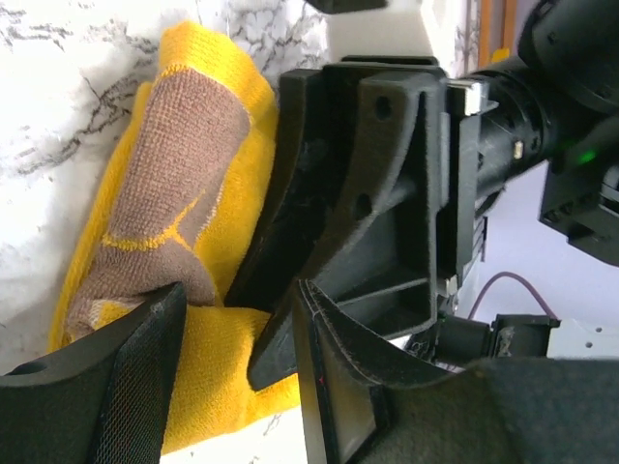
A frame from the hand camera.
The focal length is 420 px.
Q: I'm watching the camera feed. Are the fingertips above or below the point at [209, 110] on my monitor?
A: below
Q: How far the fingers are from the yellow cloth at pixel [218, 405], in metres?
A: 0.042
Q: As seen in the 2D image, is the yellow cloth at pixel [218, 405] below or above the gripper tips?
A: below
